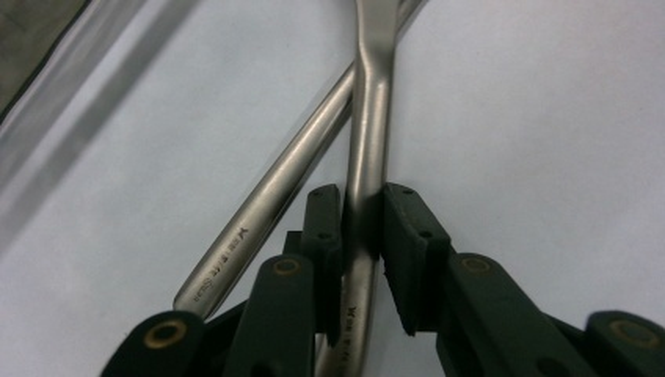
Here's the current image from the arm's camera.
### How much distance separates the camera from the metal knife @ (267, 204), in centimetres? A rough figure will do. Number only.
11

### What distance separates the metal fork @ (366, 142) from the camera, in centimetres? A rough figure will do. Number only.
9

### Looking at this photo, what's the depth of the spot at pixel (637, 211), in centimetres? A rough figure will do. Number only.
11

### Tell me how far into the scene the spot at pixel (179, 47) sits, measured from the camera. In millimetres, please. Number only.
108

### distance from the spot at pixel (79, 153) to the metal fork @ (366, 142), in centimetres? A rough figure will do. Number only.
9

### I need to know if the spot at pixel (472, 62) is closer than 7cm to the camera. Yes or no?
No.

